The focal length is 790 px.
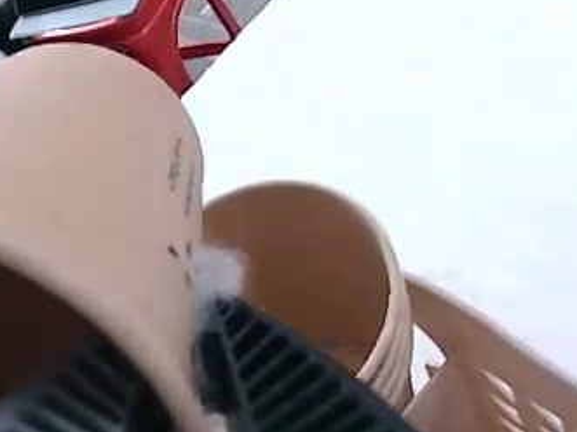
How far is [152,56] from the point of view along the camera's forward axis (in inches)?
57.42

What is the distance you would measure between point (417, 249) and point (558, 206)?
2.94 inches

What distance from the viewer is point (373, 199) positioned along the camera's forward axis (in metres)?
0.463

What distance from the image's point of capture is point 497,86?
48.2 cm

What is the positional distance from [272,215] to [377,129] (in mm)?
276

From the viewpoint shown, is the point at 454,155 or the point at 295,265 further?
the point at 454,155

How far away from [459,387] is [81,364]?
15.9cm

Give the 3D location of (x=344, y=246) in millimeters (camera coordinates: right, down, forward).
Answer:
(16, 9, 232)

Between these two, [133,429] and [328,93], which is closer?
[133,429]

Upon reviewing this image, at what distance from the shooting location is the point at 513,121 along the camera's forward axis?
0.461 m

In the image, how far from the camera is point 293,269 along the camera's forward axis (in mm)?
248

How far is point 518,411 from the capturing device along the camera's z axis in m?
0.231

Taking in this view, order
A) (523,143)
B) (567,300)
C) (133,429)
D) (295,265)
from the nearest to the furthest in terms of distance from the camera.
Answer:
(133,429) < (295,265) < (567,300) < (523,143)

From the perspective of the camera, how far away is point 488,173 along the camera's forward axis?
44.5 cm

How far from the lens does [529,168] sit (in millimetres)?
437

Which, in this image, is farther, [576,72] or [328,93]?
[328,93]

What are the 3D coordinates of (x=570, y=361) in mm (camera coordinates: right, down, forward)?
(125, 64, 366)

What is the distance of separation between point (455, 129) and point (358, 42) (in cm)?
12.1

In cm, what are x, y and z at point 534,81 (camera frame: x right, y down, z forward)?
(14.5, -8.0, 47.3)

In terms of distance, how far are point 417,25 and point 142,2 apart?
959 millimetres

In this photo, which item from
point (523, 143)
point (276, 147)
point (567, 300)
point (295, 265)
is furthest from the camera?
point (276, 147)

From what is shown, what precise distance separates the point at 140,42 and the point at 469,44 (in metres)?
1.012

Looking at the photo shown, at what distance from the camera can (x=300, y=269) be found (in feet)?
0.812
